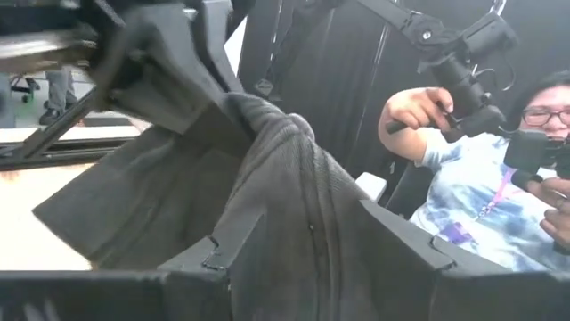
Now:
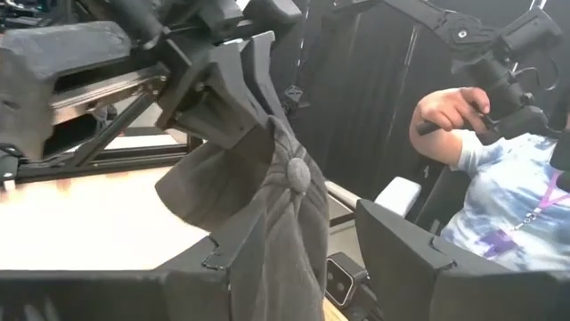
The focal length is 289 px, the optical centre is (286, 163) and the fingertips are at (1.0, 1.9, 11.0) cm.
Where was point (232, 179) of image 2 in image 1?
[187, 172]
